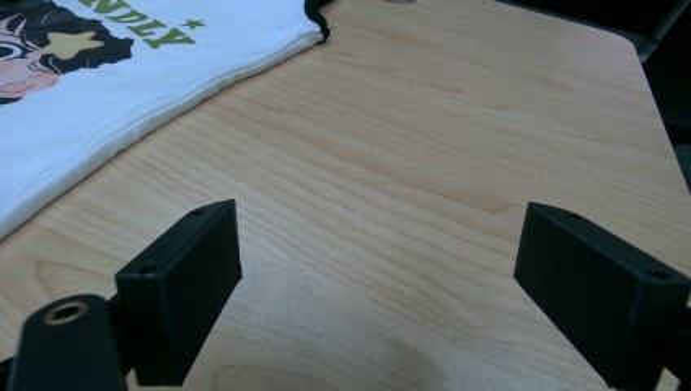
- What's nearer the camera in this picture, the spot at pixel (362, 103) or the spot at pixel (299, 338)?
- The closer one is the spot at pixel (299, 338).
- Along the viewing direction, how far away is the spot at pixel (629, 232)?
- Around 17 centimeters.
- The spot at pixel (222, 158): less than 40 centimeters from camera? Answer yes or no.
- yes
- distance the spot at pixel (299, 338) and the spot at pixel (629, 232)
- approx 17 centimeters
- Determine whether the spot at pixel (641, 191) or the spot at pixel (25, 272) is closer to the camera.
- The nearer one is the spot at pixel (25, 272).
